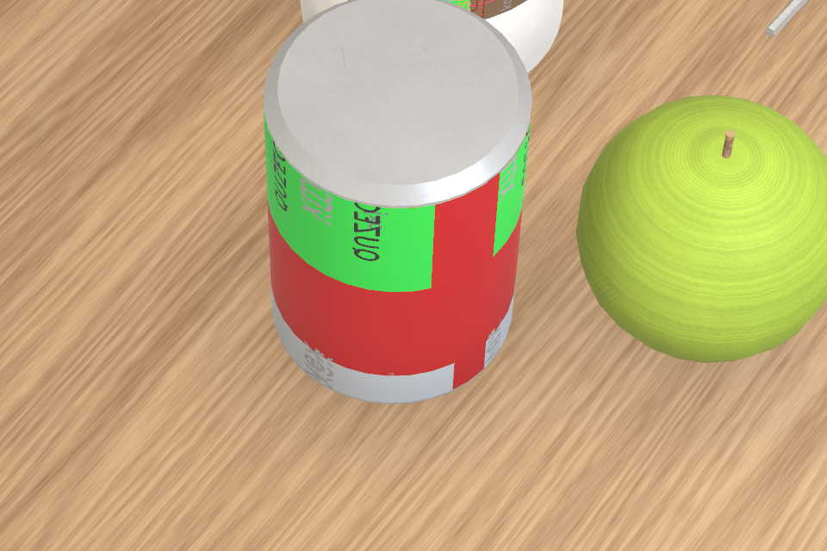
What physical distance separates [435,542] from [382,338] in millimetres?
62

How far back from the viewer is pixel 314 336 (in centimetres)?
76.3

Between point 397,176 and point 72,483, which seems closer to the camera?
point 397,176

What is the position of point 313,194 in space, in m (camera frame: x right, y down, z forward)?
(-0.027, -0.022, 0.704)

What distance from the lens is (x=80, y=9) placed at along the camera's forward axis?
0.87 meters

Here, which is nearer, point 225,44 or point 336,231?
point 336,231

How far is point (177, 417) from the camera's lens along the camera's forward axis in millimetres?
780

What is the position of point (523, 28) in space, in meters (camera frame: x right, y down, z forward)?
(0.035, -0.079, 0.834)

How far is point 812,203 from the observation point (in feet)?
2.46

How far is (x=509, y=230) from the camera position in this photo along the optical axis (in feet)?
2.42

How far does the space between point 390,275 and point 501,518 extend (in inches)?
3.47

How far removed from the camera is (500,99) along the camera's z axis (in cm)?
71.1

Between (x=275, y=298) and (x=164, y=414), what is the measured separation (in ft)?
0.16

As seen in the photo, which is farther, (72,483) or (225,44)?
(225,44)

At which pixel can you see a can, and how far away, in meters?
(394, 195), 0.695 meters

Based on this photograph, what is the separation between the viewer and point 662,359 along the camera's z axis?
796 millimetres

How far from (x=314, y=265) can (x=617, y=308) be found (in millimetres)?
94

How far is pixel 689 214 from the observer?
74.1cm
